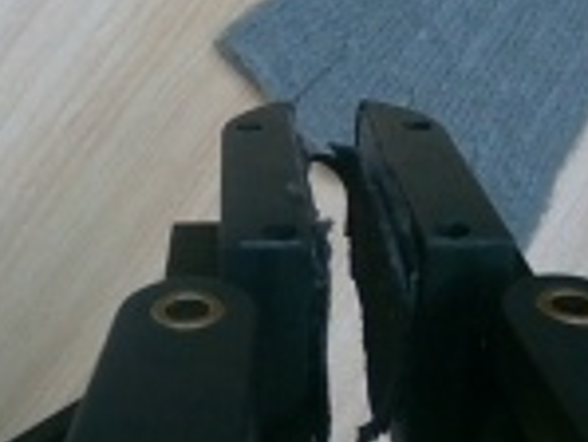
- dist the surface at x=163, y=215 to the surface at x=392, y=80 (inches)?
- Between the surface at x=163, y=215 and the surface at x=392, y=80, the distance is 2.7 inches.
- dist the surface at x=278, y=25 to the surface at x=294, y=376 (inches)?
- Between the surface at x=278, y=25 and the surface at x=294, y=376, the distance is 5.8 inches.
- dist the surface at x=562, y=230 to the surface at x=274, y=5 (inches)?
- Between the surface at x=562, y=230 and the surface at x=274, y=5, the distance is 3.8 inches.
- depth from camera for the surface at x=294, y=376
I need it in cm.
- Measured from the camera, the surface at x=294, y=376 is 8.8 centimetres away.
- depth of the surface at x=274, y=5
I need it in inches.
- The surface at x=274, y=5 has a depth from the camera of 8.6 inches.
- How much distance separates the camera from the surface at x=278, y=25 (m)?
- The camera sees the surface at x=278, y=25 at a depth of 0.218 metres.
